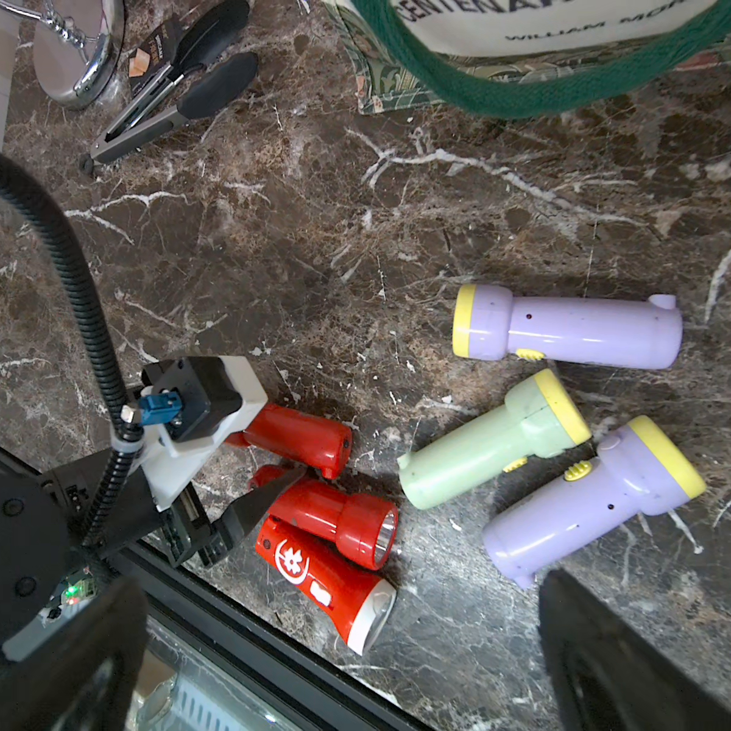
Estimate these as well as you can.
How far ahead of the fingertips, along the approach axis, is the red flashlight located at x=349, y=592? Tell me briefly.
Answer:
Approx. 13.2 cm.
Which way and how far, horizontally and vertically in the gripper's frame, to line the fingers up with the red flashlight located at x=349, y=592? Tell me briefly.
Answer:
Go 0.5 cm to the right and 18.1 cm down.
